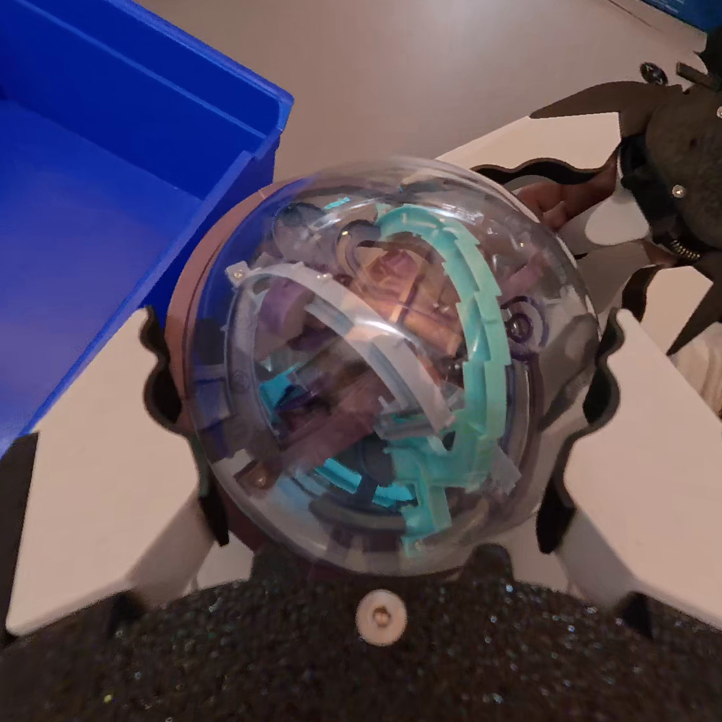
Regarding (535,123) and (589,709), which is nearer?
(589,709)

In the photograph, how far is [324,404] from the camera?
11.2 cm

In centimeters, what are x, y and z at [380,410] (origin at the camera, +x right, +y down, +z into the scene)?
(0.6, 1.2, 10.8)

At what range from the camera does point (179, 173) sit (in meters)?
0.24

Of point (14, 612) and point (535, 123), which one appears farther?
point (535, 123)

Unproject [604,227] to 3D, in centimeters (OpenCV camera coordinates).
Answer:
(12.6, -7.0, 20.0)

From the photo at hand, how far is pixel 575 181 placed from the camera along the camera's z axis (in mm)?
182

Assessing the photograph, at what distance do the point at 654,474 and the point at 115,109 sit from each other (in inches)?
10.83

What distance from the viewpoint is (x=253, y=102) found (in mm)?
174

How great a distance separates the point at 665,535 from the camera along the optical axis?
0.06 metres

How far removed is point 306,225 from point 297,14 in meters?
0.30

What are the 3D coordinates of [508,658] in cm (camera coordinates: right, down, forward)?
(1.7, 3.3, 4.8)

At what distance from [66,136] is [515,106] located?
33.3 centimetres

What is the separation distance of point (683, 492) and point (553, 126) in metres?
0.17

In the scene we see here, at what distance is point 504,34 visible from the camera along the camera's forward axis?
1.174ft

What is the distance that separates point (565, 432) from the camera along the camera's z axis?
0.410 ft

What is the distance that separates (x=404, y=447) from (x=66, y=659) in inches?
2.92

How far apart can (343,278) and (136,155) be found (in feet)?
0.67

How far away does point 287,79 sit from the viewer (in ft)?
0.97

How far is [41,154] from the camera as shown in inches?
9.52
